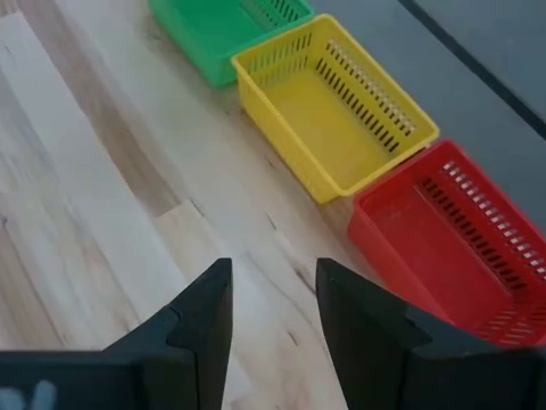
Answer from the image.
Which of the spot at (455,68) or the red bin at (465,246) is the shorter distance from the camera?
The red bin at (465,246).
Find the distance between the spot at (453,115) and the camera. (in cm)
Approximately 157.5 cm.
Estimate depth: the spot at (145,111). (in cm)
Approximately 33.6 cm.
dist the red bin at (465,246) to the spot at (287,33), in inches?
Approximately 9.7 in.
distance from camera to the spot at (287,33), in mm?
Approximately 330 mm.
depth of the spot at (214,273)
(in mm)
Approximately 92 mm.
